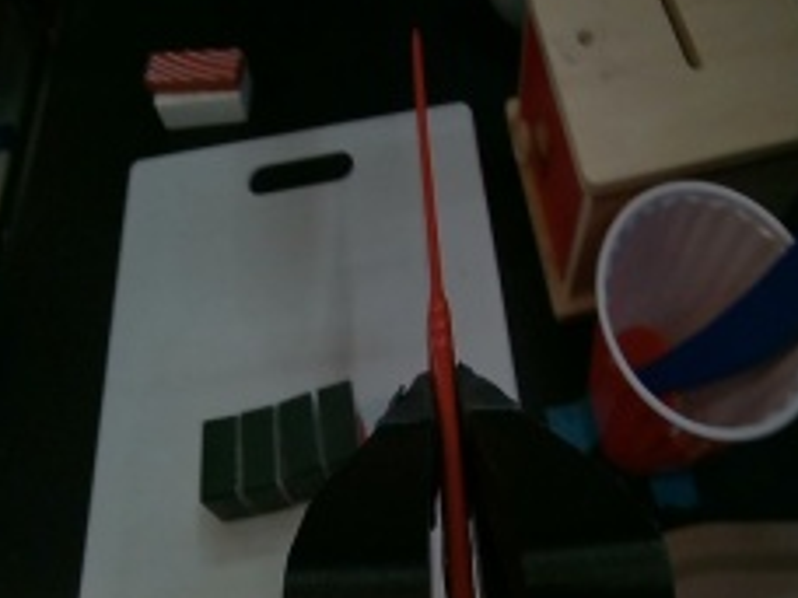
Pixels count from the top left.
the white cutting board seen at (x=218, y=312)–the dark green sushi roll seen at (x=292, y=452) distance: 0.13 m.
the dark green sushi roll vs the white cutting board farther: The white cutting board.
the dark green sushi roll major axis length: 0.09 m.
